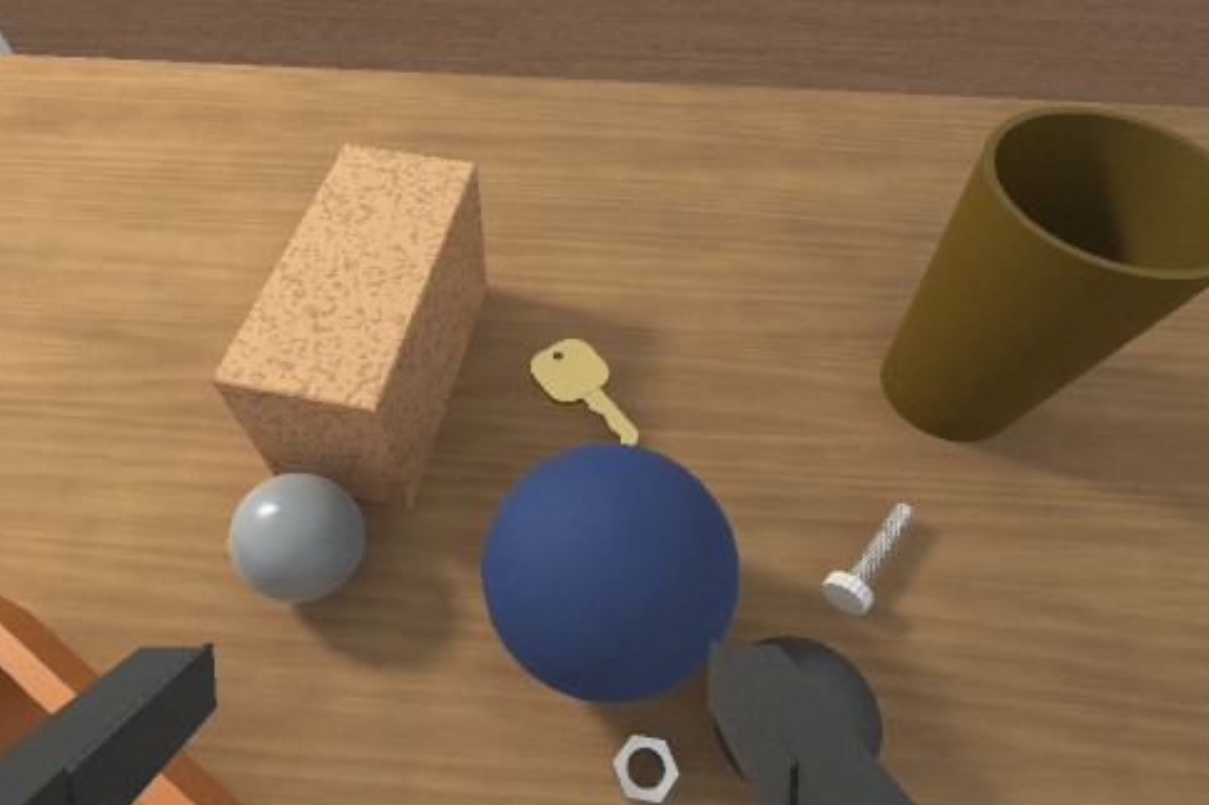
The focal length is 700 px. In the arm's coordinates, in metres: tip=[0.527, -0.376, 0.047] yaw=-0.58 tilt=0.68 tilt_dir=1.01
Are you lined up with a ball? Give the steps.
Ball: pixel (609, 571)
Spot straight below the gripper: (496, 761)
Offset right in the image ~ 0.028 m
Offset up in the image ~ 0.032 m
Image right, in the arm's axes = (cos(yaw), sin(yaw)) = (cos(-0.58), sin(-0.58)) = (0.836, -0.548)
Image up, in the arm's axes = (-sin(yaw), cos(yaw)) = (0.548, 0.836)
Move = offset right * image right + offset up * image up = 0.028 * (0.836, -0.548) + 0.032 * (0.548, 0.836) = (0.041, 0.011) m
Goal = tip + move = (0.527, -0.376) + (0.041, 0.011) = (0.568, -0.365) m
Distance to move = sqrt(0.041**2 + 0.011**2) = 0.042 m
Lined up (within 0.02 m)? 0.042 >= 0.02, so no
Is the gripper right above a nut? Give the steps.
Nut: pixel (659, 756)
Spot straight below the gripper: (496, 761)
Offset right in the image ~ 0.046 m
Offset up in the image ~ 0.000 m
Image right, in the arm's axes = (cos(yaw), sin(yaw)) = (cos(-0.58), sin(-0.58)) = (0.836, -0.548)
Image up, in the arm's axes = (-sin(yaw), cos(yaw)) = (0.548, 0.836)
Move = offset right * image right + offset up * image up = 0.046 * (0.836, -0.548) + 0.000 * (0.548, 0.836) = (0.038, -0.025) m
Goal = tip + move = (0.527, -0.376) + (0.038, -0.025) = (0.565, -0.401) m
Distance to move = sqrt(0.038**2 + (-0.025)**2) = 0.045 m
Lined up (within 0.02 m)? 0.045 >= 0.02, so no
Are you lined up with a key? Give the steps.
Key: pixel (579, 382)
Spot straight below the gripper: (496, 761)
Offset right in the image ~ 0.029 m
Offset up in the image ~ 0.133 m
Image right, in the arm's axes = (cos(yaw), sin(yaw)) = (cos(-0.58), sin(-0.58)) = (0.836, -0.548)
Image up, in the arm's axes = (-sin(yaw), cos(yaw)) = (0.548, 0.836)
Move = offset right * image right + offset up * image up = 0.029 * (0.836, -0.548) + 0.133 * (0.548, 0.836) = (0.097, 0.095) m
Goal = tip + move = (0.527, -0.376) + (0.097, 0.095) = (0.624, -0.281) m
Distance to move = sqrt(0.097**2 + 0.095**2) = 0.136 m
Lined up (within 0.02 m)? 0.136 >= 0.02, so no
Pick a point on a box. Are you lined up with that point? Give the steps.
Box: pixel (362, 325)
Spot straight below the gripper: (496, 761)
Offset right in the image ~ -0.039 m
Offset up in the image ~ 0.112 m
Image right, in the arm's axes = (cos(yaw), sin(yaw)) = (cos(-0.58), sin(-0.58)) = (0.836, -0.548)
Image up, in the arm's axes = (-sin(yaw), cos(yaw)) = (0.548, 0.836)
Move = offset right * image right + offset up * image up = -0.039 * (0.836, -0.548) + 0.112 * (0.548, 0.836) = (0.029, 0.115) m
Goal = tip + move = (0.527, -0.376) + (0.029, 0.115) = (0.556, -0.261) m
Distance to move = sqrt(0.029**2 + 0.115**2) = 0.119 m
Lined up (within 0.02 m)? 0.119 >= 0.02, so no
